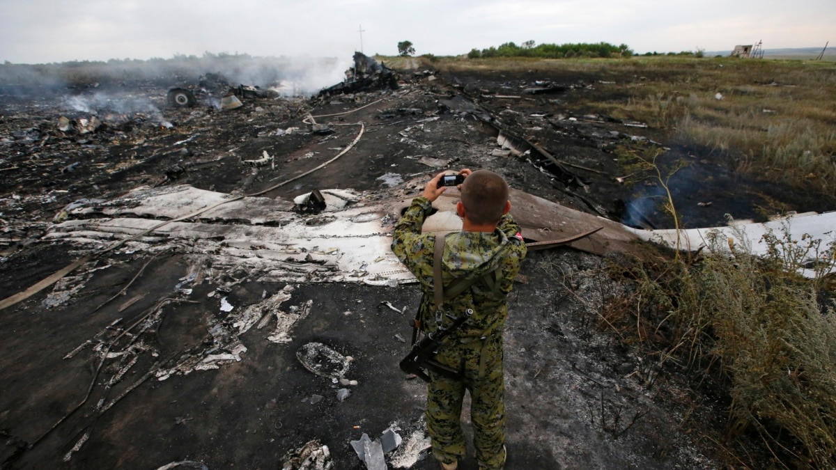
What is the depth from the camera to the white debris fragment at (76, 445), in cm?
236.1
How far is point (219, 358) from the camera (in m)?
3.018
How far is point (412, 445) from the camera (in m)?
2.262
